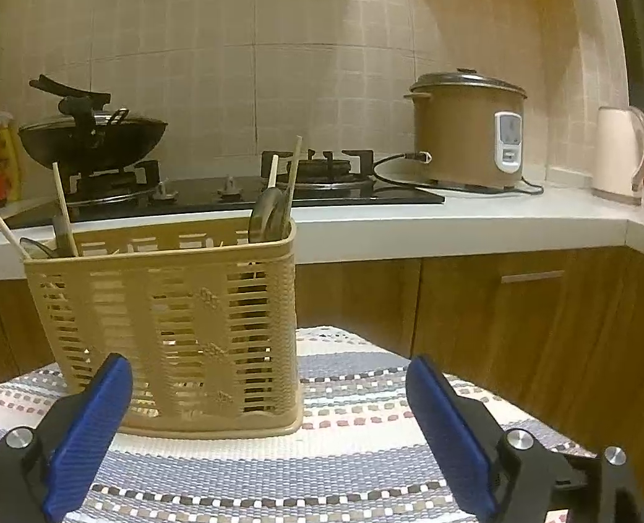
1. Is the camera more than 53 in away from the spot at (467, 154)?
No
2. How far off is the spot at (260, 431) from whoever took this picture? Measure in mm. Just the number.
254
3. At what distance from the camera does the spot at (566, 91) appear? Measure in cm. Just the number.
96.0
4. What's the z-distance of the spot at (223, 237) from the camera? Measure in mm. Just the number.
274
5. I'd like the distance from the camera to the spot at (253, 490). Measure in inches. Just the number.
8.2
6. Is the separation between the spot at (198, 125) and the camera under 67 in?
Yes
